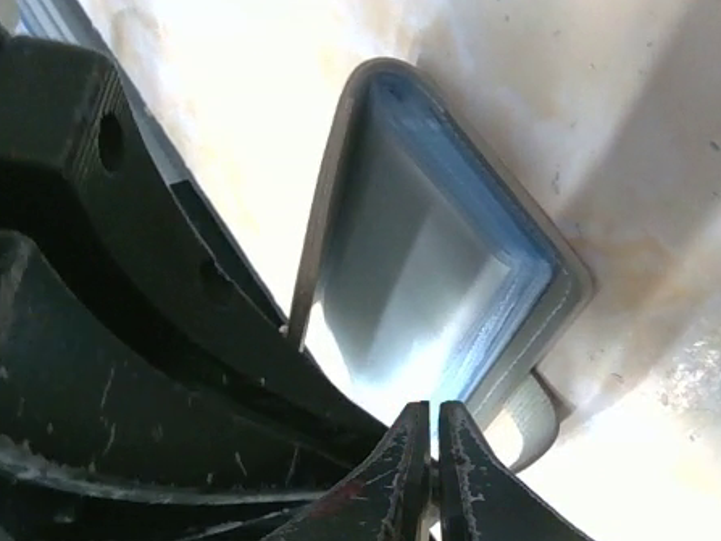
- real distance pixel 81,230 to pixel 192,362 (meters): 0.03
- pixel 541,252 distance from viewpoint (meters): 0.15
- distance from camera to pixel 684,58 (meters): 0.12
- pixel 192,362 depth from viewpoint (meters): 0.11
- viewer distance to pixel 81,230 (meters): 0.09
